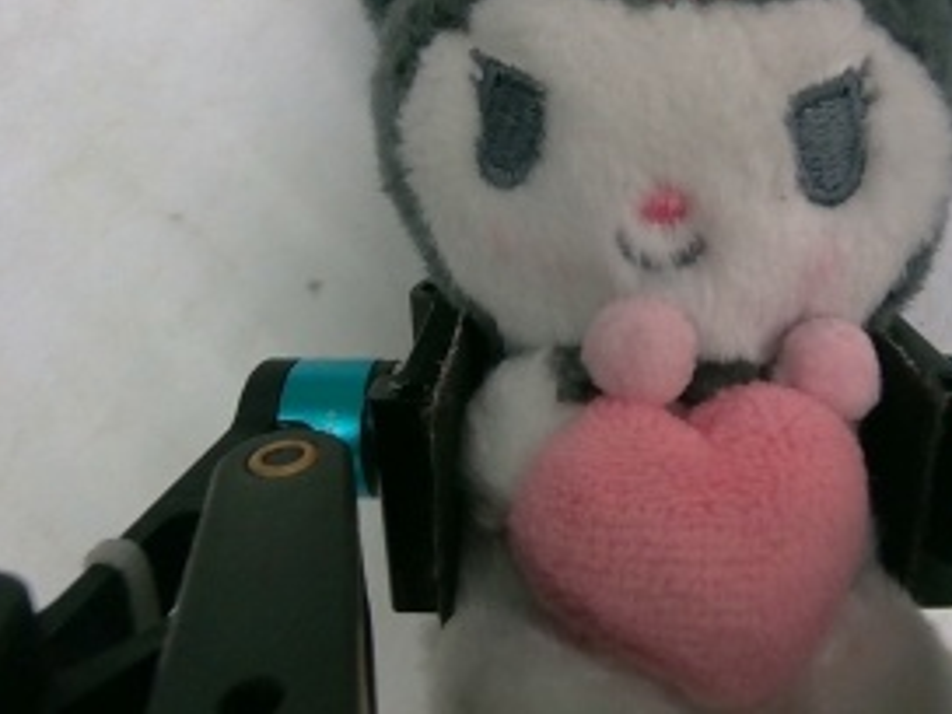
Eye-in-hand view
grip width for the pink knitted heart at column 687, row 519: 2.3 centimetres
